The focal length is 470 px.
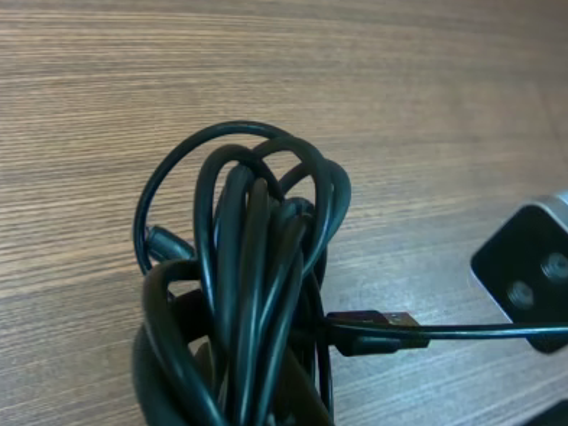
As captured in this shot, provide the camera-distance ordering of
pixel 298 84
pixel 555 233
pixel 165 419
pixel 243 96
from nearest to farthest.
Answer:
1. pixel 165 419
2. pixel 555 233
3. pixel 243 96
4. pixel 298 84

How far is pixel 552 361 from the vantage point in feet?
1.053

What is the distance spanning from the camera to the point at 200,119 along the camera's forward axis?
265 mm

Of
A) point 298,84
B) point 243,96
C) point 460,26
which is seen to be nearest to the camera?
point 243,96

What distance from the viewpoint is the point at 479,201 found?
0.339m

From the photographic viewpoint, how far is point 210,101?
271 mm

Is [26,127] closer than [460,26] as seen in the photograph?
Yes

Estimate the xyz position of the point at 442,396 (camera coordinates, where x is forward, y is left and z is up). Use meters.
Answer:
(0.276, -0.090, -0.105)

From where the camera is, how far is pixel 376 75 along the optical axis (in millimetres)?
336

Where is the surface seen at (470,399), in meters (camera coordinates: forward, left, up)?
(0.283, -0.108, -0.109)

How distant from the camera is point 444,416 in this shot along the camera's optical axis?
0.272m

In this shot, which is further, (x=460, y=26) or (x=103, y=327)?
(x=460, y=26)

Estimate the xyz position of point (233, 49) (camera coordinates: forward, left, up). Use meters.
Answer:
(0.290, 0.032, 0.103)

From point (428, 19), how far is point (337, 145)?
161 mm

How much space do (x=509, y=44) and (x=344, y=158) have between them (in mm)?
228

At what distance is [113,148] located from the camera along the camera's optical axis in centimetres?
23.7

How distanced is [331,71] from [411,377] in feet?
0.652

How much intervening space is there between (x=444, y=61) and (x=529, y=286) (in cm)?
26.3

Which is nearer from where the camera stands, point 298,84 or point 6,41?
point 6,41

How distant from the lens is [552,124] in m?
0.406

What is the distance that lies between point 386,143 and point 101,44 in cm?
18.9

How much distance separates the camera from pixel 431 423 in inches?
10.52

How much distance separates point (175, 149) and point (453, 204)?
0.192 meters
